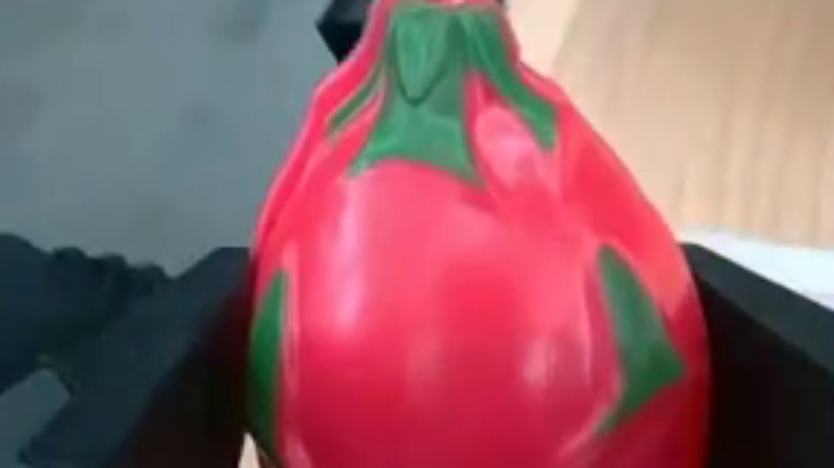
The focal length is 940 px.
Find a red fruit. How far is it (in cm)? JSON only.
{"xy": [480, 347], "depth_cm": 7.8}
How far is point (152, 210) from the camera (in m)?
1.338
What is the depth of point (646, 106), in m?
0.268
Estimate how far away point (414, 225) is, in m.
0.082
